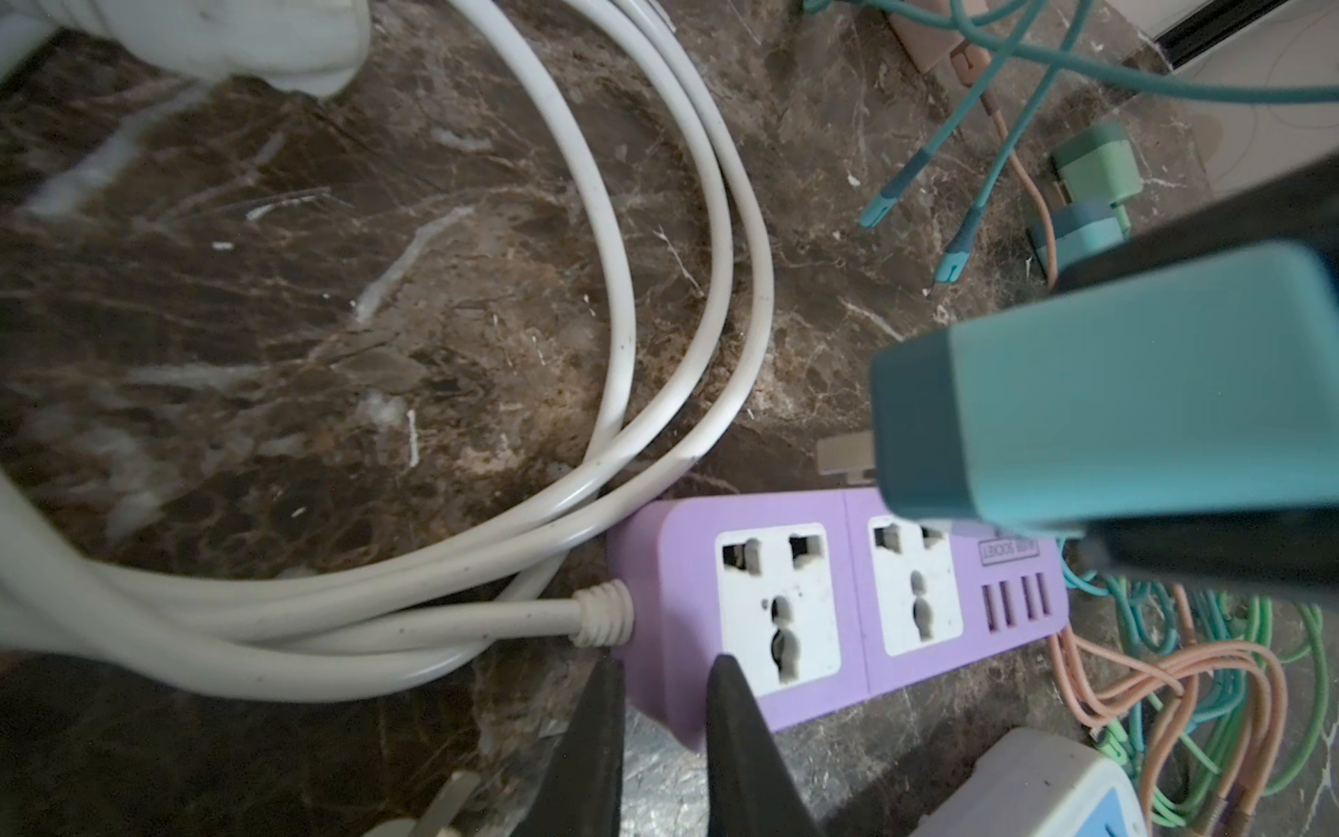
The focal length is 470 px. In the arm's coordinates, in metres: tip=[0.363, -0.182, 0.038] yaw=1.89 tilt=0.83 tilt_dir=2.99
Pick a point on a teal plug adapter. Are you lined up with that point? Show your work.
Teal plug adapter: at (1100, 405)
Where the gripper would land if lowered straight down: (658, 689)
Error right in the image ≈ 0.020 m
Error up in the image ≈ 0.040 m
Image right, in the arm's axes = (cos(yaw), sin(yaw)) = (cos(1.89), sin(1.89)) = (-0.314, 0.949)
Image up, in the arm's axes = (-sin(yaw), cos(yaw)) = (-0.949, -0.314)
Move = error right × image right + error up × image up = 0.020 × (-0.314, 0.949) + 0.040 × (-0.949, -0.314) = (-0.044, 0.006) m
Goal = tip + move = (0.363, -0.182) + (-0.044, 0.006) = (0.319, -0.176) m
Length of the move = √((-0.044)² + 0.006²) = 0.044 m
Lined up (within 0.02 m)? 0.044 ≥ 0.02, so no
